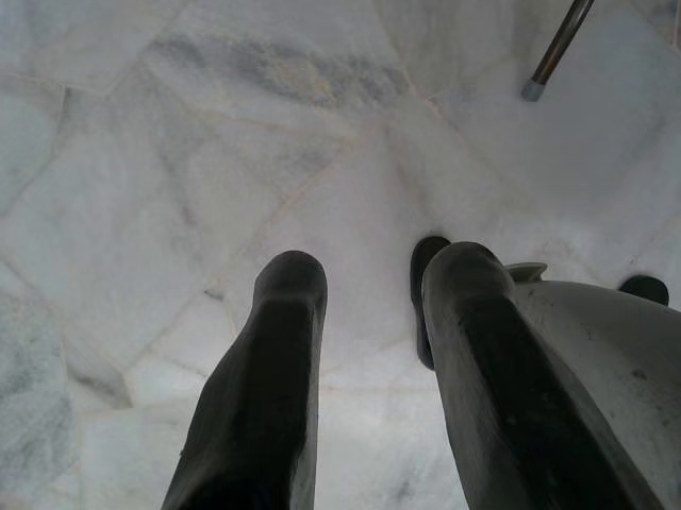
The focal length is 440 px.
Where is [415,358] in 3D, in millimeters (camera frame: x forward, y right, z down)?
(613, 101, 148)

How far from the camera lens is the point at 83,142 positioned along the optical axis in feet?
2.057

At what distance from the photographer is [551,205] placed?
1.945 ft

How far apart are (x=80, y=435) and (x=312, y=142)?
558 mm

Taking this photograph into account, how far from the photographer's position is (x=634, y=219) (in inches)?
23.26

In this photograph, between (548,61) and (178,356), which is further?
(178,356)

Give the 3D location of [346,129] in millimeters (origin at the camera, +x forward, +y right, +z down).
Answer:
(605, 3, -175)

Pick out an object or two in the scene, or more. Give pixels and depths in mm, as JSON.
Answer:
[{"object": "pale tiled floor", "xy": [160, 159], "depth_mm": 619}]

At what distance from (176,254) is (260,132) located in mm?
213

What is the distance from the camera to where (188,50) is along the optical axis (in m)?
0.628

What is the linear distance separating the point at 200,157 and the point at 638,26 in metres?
0.627

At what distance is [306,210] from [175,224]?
19.3 cm

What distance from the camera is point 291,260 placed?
0.096 m

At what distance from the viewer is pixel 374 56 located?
60.8 cm

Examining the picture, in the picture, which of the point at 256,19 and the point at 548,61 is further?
the point at 256,19

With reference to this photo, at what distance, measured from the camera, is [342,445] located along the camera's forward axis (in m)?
0.624

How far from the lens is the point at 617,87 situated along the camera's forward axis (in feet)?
1.934
